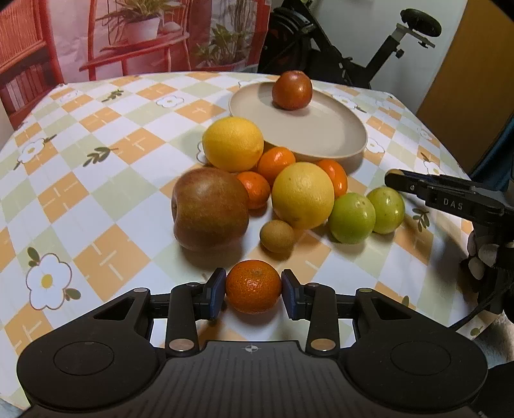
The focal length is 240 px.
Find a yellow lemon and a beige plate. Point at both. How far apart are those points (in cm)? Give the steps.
Yellow lemon: pixel (233, 142), depth ≈ 21.3 cm
Beige plate: pixel (325, 129), depth ≈ 32.5 cm
Offset in the image plane ≈ 13.9 cm
Depth offset = 32.5 - 21.3 = 11.2 cm
Straight-line distance = √(offset in the image plane² + depth offset²) = √(13.9² + 11.2²) = 17.9 cm
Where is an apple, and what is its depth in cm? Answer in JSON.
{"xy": [352, 216], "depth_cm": 19.0}
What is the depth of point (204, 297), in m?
0.104
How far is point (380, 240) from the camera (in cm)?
22.8
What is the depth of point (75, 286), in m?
0.157
